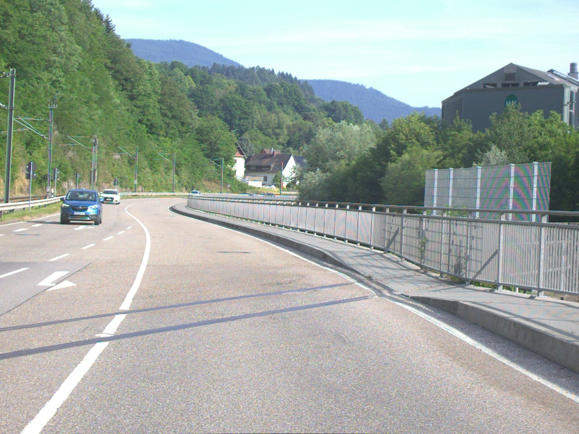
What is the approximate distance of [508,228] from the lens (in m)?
20.3

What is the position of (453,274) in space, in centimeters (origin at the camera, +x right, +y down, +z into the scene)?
(321, 112, 2432)

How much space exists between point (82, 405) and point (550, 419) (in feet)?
11.2

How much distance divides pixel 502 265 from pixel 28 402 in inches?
494

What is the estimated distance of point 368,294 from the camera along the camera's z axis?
1940 centimetres

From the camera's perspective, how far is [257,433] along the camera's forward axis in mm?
8171

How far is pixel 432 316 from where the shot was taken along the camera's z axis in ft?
51.8

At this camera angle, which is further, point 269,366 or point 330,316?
point 330,316

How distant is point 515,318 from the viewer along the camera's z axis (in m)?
13.9

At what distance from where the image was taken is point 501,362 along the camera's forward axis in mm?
11658

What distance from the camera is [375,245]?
32.3 metres

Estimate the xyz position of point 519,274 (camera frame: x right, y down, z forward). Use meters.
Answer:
(3.60, 0.90, 19.46)

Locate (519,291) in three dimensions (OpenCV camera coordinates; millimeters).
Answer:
(3608, 1157, 19480)

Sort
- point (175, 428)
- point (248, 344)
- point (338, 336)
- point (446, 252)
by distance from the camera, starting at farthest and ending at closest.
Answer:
point (446, 252)
point (338, 336)
point (248, 344)
point (175, 428)

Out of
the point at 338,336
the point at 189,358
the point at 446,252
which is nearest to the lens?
the point at 189,358

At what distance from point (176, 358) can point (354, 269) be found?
13.1 m

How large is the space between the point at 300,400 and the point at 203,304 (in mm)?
7483

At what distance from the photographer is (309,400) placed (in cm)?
949

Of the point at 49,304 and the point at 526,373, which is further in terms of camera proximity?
the point at 49,304

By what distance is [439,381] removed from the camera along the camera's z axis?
10.6 m

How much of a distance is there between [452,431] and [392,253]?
69.7 feet

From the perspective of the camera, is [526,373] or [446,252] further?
[446,252]

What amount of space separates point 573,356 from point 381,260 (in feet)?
53.5
